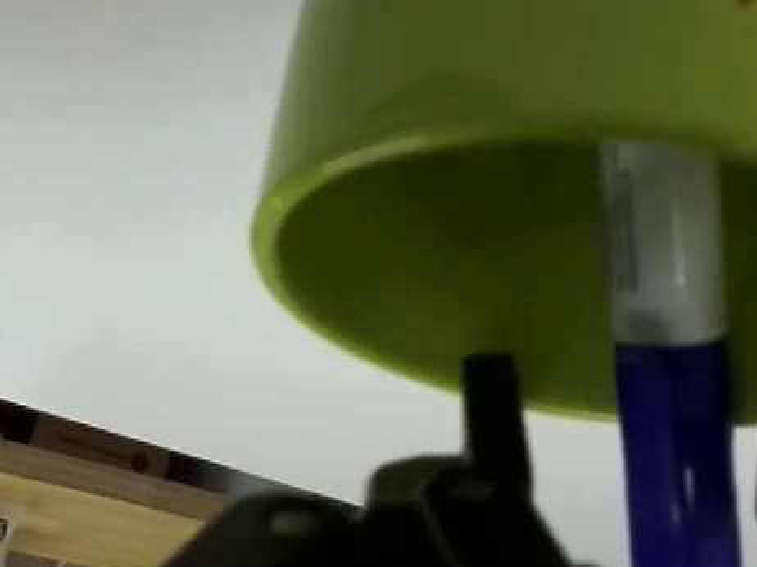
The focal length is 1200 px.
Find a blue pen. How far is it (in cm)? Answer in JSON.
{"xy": [654, 176], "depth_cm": 14.5}
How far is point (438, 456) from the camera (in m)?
0.16
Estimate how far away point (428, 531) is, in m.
0.12
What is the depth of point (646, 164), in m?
0.14
